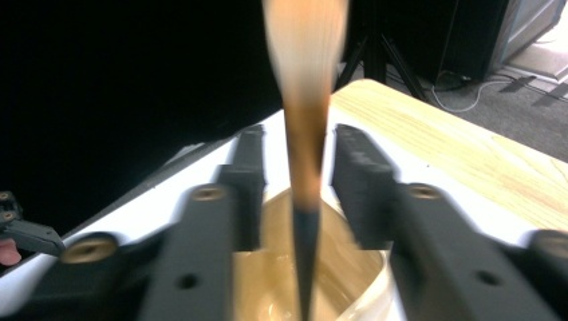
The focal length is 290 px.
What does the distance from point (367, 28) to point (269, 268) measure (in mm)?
1328

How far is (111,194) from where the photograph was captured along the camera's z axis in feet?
3.960

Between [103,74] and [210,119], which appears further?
[210,119]

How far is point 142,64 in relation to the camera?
39.44 inches

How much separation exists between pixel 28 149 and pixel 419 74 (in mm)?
1567

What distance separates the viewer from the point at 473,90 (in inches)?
53.39

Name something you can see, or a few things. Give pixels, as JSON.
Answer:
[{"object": "utensil", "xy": [304, 121]}, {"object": "cup", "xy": [365, 285]}]

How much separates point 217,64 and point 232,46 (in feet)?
0.301

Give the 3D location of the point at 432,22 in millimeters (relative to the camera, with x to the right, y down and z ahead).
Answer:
(583, -544, 1135)

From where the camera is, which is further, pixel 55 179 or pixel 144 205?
pixel 55 179

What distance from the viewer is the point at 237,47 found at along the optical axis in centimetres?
113.9

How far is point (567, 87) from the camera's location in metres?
1.236

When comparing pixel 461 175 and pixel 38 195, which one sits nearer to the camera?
pixel 461 175

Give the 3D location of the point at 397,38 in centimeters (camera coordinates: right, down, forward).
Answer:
(50.8, -54.6, 129.3)

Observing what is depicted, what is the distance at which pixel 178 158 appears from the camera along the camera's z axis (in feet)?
4.299

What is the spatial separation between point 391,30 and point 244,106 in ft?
2.416

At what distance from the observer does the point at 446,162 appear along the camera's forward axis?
318 millimetres

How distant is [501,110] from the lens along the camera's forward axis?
1.231m
